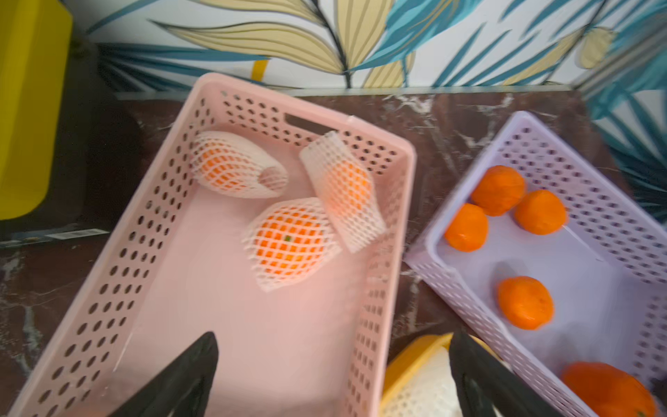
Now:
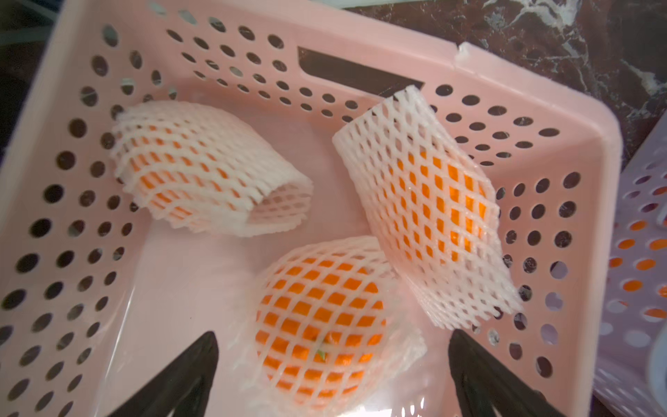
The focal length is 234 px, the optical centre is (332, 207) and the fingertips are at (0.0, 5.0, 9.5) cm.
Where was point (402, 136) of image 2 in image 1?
[329, 151]
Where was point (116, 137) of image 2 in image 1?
[195, 144]
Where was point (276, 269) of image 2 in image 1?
[267, 212]
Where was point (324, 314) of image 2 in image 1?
[293, 229]
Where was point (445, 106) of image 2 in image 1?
[349, 141]
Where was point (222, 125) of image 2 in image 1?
[247, 141]
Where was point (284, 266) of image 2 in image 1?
[271, 210]
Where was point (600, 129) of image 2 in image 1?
[407, 150]
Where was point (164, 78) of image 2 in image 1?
[215, 122]
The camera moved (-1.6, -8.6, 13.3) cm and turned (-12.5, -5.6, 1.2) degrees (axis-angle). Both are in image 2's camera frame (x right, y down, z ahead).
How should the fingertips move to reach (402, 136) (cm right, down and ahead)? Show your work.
In image 1: (329, 151)
Lens distortion: small
Corrected for the turn = (329, 151) rotated by (12.5, 5.6, -1.2) degrees = (351, 93)
Disparity in x = 351 − 402 = -51 px
Pixels from centre = 351 − 332 = 19 px
Depth = (focal length × move right − pixels from centre × move ahead) ÷ disparity = (234 × (-1.6) − 19 × 13.3) ÷ (-51) = (-374.4 − 252.7) ÷ (-51) = -627.1 ÷ (-51) = 12.3 cm
Right of the camera ≈ 3.7 cm
Down from the camera ≈ -3.5 cm
Offset = (right, down, depth) − fingertips = (3.7, -3.5, 12.3) − (0.0, 5.0, 9.5) = (3.7, -8.5, 2.8) cm
Would closing now pinch that exact spot? no
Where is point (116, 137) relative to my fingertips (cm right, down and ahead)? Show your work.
In image 1: (195, 144)
Lens distortion: small
Corrected for the turn = (195, 144) rotated by (12.5, 5.6, -1.2) degrees = (212, 93)
Disparity in x = 212 − 116 = 96 px
Pixels from centre = 212 − 332 = -120 px
Depth = (focal length × move right − pixels from centre × move ahead) ÷ disparity = (234 × (-1.6) − (-120) × 13.3) ÷ 96 = (-374.4 − (-1596)) ÷ 96 = 1221.6 ÷ 96 = 12.7 cm
Right of the camera ≈ -11.7 cm
Down from the camera ≈ -3.6 cm
Offset = (right, down, depth) − fingertips = (-11.7, -3.6, 12.7) − (0.0, 5.0, 9.5) = (-11.7, -8.6, 3.2) cm
Would closing now pinch that exact spot? no
